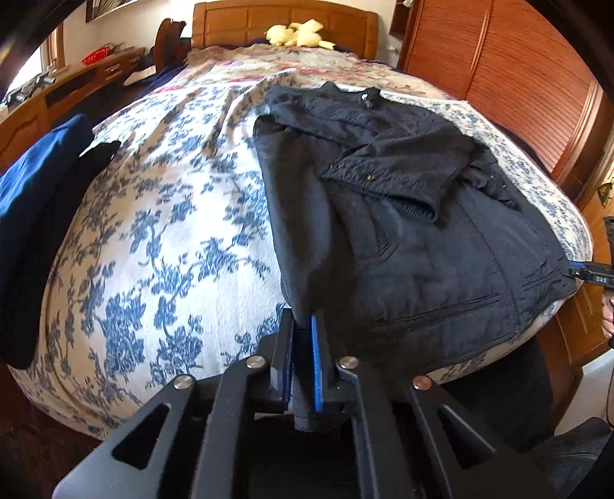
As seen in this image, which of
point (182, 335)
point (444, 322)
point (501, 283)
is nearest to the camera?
point (182, 335)

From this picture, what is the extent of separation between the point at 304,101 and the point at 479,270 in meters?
0.43

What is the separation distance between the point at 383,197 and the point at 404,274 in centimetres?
9.7

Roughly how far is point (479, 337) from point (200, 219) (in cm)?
27.0

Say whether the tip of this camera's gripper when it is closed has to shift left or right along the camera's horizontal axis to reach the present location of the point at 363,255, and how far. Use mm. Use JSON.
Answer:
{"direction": "right", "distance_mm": 43}

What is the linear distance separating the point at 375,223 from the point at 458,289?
3.63 inches

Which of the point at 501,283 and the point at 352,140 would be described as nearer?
the point at 501,283

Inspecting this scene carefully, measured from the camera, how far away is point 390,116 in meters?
0.48

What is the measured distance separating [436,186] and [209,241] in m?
0.26

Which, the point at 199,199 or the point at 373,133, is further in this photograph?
the point at 373,133

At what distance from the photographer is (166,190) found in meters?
0.23

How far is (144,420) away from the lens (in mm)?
43

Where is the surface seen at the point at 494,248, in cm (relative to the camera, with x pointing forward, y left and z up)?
(21.2, -22.2, 0.7)

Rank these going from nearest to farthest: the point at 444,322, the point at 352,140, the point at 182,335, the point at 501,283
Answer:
the point at 182,335 → the point at 444,322 → the point at 501,283 → the point at 352,140

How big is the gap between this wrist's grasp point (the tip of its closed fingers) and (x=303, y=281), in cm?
2.0

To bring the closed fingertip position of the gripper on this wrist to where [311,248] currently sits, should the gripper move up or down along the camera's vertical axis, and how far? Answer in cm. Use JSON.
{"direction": "up", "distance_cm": 3.9}

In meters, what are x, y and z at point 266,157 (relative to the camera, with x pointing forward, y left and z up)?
(0.234, 0.041, 0.104)

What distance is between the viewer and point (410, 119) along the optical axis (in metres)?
0.48

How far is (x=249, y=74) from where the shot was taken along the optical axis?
696 mm

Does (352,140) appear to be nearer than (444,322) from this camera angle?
No

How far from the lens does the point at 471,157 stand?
352mm

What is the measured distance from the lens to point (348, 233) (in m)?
0.18

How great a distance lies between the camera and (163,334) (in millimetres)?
130

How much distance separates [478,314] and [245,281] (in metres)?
0.19

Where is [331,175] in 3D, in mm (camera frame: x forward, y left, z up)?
(245, -28, 86)

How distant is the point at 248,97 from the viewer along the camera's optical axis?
1.420 ft

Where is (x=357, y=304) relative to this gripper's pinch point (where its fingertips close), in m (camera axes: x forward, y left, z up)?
(0.014, -0.033, 0.004)
